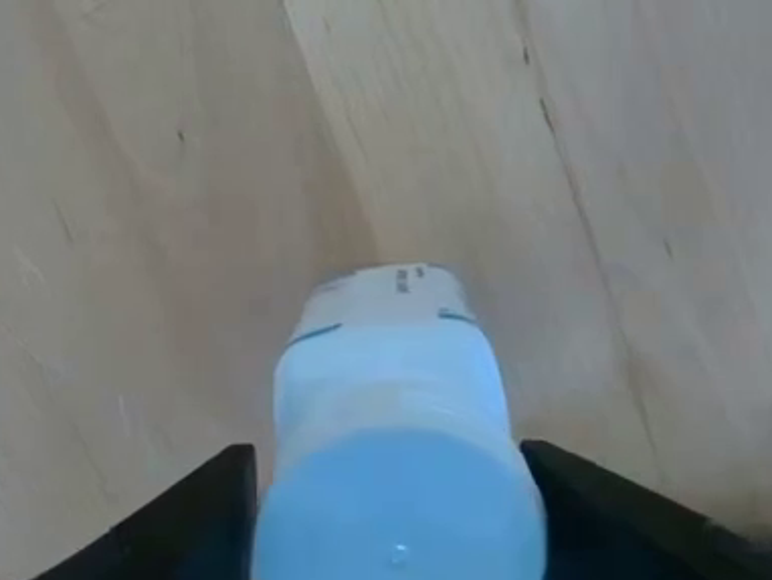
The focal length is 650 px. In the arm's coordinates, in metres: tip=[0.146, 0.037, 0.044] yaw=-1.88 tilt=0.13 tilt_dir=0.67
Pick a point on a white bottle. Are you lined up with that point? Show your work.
White bottle: at (397, 504)
Going straight down, the gripper lands at: (393, 472)
Offset right in the image ≈ 0.001 m
Offset up in the image ≈ 0.008 m (measured parallel to the ground, though from here the point appears below the landing spot)
Image right, in the arm's axes = (cos(yaw), sin(yaw)) = (cos(-1.88), sin(-1.88)) = (-0.304, -0.953)
Image up, in the arm's axes = (-sin(yaw), cos(yaw)) = (0.953, -0.304)
Move = offset right × image right + offset up × image up = 0.001 × (-0.304, -0.953) + 0.008 × (0.953, -0.304) = (0.007, -0.003) m
New position = tip + move = (0.146, 0.037) + (0.007, -0.003) = (0.153, 0.034) m
Length of the move = √(0.007² + (-0.003)²) = 0.008 m
Lined up (within 0.02 m)? 0.008 < 0.02, so yes
